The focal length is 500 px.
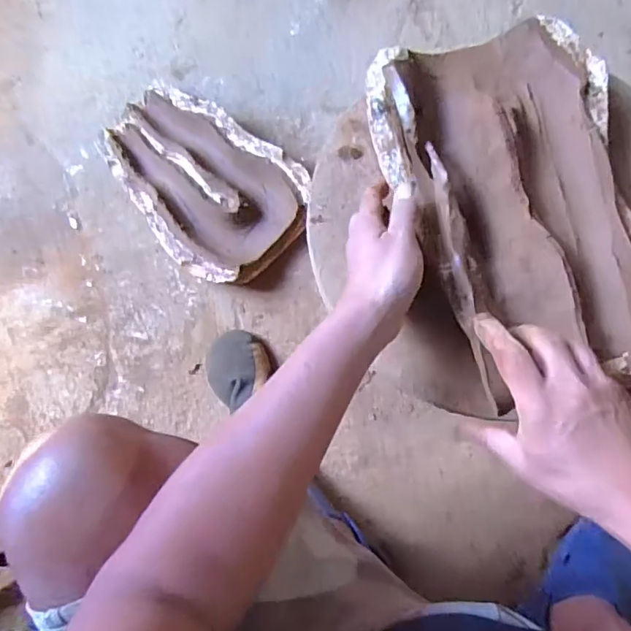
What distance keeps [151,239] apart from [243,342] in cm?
24.3

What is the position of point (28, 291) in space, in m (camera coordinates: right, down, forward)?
(-0.469, -0.039, 0.825)

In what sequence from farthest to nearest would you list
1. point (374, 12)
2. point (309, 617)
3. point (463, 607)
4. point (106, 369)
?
point (374, 12), point (106, 369), point (463, 607), point (309, 617)

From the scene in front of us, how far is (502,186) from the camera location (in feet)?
1.533

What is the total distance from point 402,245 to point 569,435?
0.594 ft

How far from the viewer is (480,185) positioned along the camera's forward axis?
481 millimetres

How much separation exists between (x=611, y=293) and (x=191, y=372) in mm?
578

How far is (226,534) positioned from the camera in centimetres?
30.8

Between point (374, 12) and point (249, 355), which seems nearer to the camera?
point (249, 355)

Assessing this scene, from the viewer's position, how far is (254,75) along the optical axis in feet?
2.794

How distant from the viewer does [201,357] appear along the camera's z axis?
790mm

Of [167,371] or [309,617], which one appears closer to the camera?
[309,617]

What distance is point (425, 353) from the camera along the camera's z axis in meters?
0.493

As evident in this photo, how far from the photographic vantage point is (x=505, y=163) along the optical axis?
0.462m

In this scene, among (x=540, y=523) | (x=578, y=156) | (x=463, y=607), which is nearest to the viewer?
(x=463, y=607)

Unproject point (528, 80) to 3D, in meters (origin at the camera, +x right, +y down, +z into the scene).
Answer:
(0.212, -0.233, 0.501)

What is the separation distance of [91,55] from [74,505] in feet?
2.749

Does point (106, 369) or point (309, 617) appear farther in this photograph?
point (106, 369)

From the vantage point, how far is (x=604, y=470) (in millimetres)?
342

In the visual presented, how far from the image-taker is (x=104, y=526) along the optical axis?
329 millimetres

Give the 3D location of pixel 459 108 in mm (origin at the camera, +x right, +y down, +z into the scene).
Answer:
(139, -200, 487)

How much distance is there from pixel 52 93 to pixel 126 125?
0.576 ft

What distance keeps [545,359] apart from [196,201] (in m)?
0.574
